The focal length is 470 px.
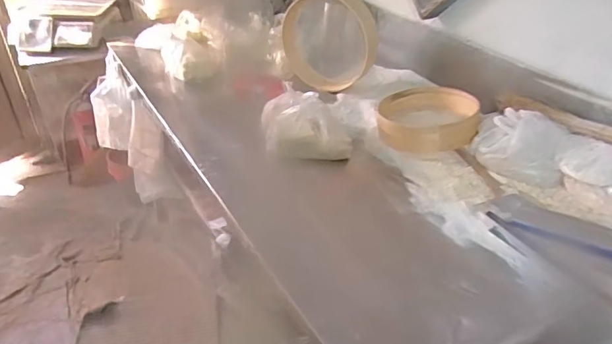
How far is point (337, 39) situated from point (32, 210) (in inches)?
67.52

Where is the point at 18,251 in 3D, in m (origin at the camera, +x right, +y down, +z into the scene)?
(-1.237, 0.342, 2.016)

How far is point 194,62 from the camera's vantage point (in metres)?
1.532

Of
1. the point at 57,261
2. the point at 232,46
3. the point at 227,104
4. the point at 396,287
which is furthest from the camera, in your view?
the point at 57,261

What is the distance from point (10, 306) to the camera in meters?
1.740

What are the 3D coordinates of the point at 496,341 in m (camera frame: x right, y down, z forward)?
(0.300, 0.268, 0.737)

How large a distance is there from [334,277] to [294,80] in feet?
2.834

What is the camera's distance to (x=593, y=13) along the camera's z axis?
3.353 ft

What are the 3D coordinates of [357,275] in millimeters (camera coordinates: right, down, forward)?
(93, 187, 844)

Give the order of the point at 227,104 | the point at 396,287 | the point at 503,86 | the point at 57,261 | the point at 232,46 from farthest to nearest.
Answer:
the point at 57,261 > the point at 232,46 > the point at 227,104 > the point at 503,86 > the point at 396,287

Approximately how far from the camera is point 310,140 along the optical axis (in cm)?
112.3

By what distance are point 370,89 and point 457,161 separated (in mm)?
576

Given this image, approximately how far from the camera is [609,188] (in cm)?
94.3

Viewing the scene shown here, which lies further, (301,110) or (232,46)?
(232,46)

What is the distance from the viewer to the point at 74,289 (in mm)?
1812

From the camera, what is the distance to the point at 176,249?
2.013 metres

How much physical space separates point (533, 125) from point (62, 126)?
6.869ft

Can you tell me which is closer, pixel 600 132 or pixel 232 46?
pixel 600 132

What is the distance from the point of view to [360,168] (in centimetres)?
112.5

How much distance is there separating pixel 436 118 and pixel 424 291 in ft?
2.076

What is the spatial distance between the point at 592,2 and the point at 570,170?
0.370m

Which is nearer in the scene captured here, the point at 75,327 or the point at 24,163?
the point at 75,327

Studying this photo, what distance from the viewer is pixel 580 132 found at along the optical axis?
108.2 cm
